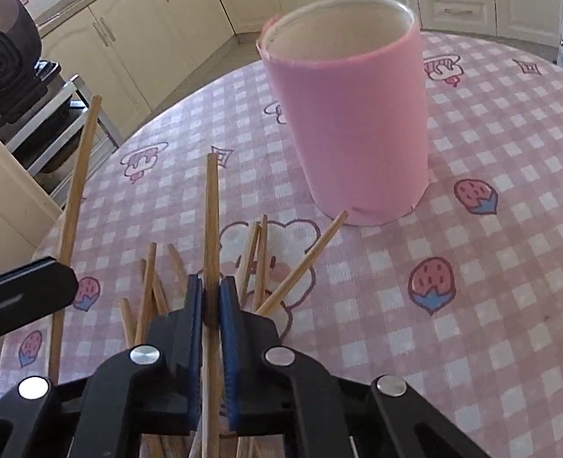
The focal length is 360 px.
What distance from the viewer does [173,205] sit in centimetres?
26.4

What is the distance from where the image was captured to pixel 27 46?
585mm

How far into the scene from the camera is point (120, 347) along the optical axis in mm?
197

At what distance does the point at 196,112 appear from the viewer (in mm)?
342

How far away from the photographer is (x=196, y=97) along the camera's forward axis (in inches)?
14.27

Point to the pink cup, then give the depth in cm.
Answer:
(349, 121), 15.1 cm

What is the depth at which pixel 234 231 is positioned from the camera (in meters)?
0.23

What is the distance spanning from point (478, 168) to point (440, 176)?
2.9 centimetres

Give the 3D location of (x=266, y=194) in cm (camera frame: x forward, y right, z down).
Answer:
(24.5, -1.0, -2.3)

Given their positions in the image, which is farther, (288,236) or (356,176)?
(288,236)

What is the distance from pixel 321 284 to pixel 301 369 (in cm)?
11.7

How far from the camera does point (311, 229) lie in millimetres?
218

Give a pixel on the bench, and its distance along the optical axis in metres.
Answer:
(501, 284), 0.162 metres

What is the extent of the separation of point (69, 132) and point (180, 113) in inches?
23.22

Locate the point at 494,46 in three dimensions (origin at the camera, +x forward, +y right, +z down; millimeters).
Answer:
(278, 223, -169)

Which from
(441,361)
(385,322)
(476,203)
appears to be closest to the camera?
(441,361)

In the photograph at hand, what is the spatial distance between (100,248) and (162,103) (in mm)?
1682

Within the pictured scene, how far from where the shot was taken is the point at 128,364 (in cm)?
7.1

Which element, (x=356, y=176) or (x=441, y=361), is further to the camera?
(x=356, y=176)
